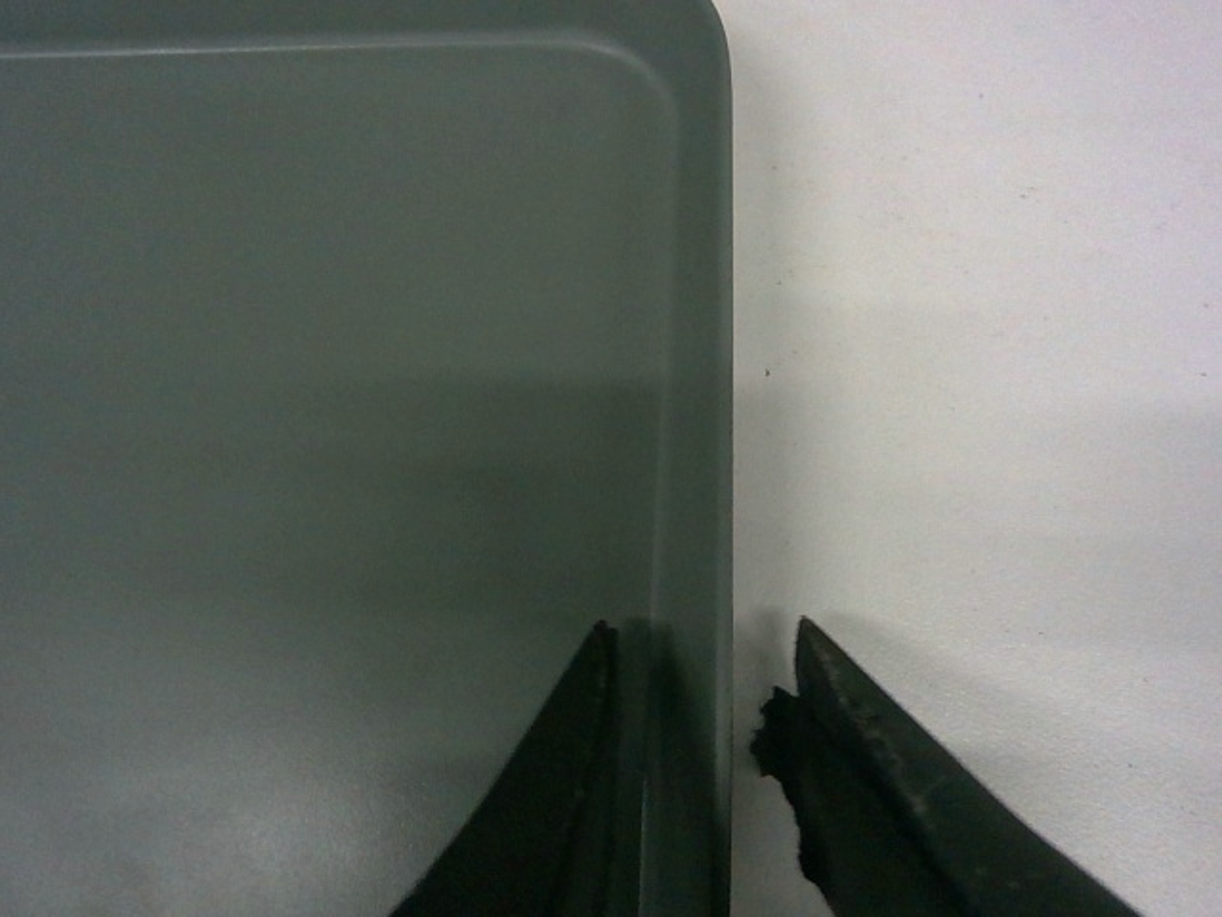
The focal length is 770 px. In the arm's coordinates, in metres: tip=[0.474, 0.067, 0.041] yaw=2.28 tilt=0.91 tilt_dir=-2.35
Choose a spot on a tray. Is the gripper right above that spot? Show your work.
Tray: at (342, 383)
Spot straight below the gripper: (689, 641)
Gap right in the image ≈ -0.055 m
Gap up in the image ≈ 0.040 m
Image right, in the arm's axes = (cos(yaw), sin(yaw)) = (cos(2.28), sin(2.28)) = (-0.651, 0.759)
Image up, in the arm's axes = (-sin(yaw), cos(yaw)) = (-0.759, -0.651)
Move = gap right × image right + gap up × image up = -0.055 × (-0.651, 0.759) + 0.040 × (-0.759, -0.651) = (0.005, -0.068) m
New position = tip + move = (0.474, 0.067) + (0.005, -0.068) = (0.479, -0.001) m
Distance to move = √(0.005² + (-0.068)²) = 0.068 m
Lined up (within 0.02 m)? 0.068 ≥ 0.02, so no
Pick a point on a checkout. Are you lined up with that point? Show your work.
Checkout: at (993, 383)
Spot straight below the gripper: (689, 641)
Gap right in the image ≈ 0.049 m
Gap up in the image ≈ 0.043 m
Image right, in the arm's axes = (cos(yaw), sin(yaw)) = (cos(2.28), sin(2.28)) = (-0.651, 0.759)
Image up, in the arm's axes = (-sin(yaw), cos(yaw)) = (-0.759, -0.651)
Move = gap right × image right + gap up × image up = 0.049 × (-0.651, 0.759) + 0.043 × (-0.759, -0.651) = (-0.065, 0.009) m
New position = tip + move = (0.474, 0.067) + (-0.065, 0.009) = (0.409, 0.076) m
Distance to move = √((-0.065)² + 0.009²) = 0.066 m
Lined up (within 0.02 m)? 0.066 ≥ 0.02, so no
